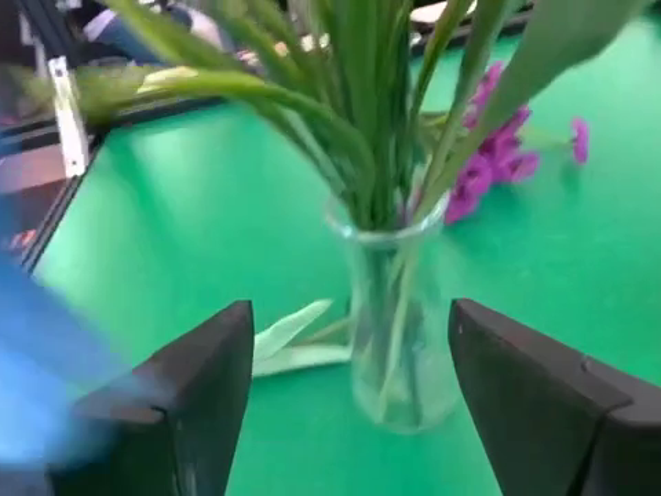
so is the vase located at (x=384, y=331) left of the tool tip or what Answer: No
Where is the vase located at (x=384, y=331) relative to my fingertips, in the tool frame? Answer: Right by 23 mm; down by 46 mm; forward by 70 mm
